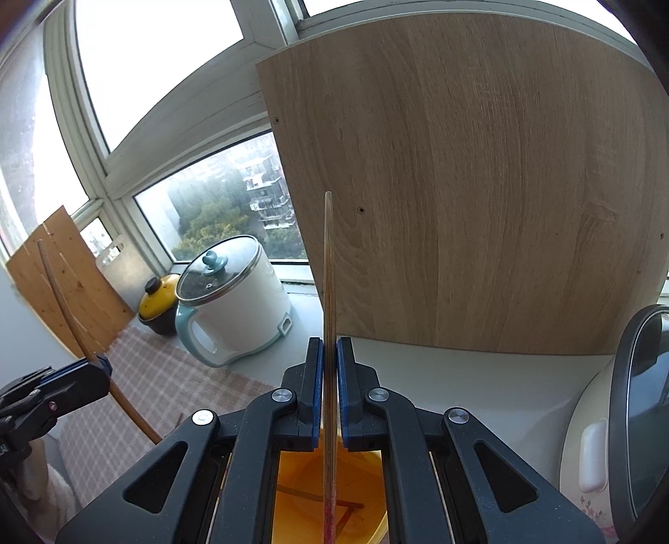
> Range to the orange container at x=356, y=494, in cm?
21.7 centimetres
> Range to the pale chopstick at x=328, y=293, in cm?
13.5 centimetres
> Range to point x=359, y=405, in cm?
7.6 centimetres
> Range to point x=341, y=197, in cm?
28.1 centimetres
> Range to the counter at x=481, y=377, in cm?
28.9 centimetres
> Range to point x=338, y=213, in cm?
29.4 centimetres
